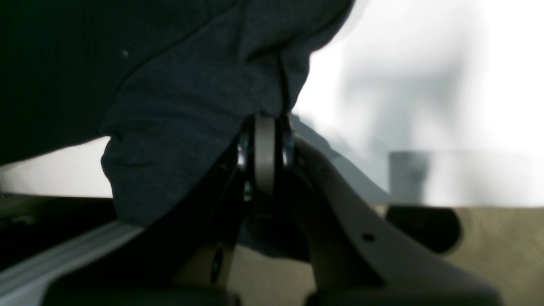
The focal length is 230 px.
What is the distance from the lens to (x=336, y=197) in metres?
0.070

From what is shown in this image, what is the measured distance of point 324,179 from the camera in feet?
0.254

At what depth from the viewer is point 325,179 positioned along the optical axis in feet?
0.255

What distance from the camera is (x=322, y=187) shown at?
7.4cm

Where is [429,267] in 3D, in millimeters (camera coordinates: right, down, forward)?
(33, 24, 48)

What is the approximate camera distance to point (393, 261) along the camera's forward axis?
49mm

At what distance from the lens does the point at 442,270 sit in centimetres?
4.8

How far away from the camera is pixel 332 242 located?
2.51 inches

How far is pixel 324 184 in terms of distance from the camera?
0.246 ft

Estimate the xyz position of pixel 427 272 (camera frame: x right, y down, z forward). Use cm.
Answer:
(3.2, 2.4, 4.7)

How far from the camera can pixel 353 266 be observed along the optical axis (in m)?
0.054

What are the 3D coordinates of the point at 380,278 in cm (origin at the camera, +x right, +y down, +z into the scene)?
(2.1, 2.5, 4.6)
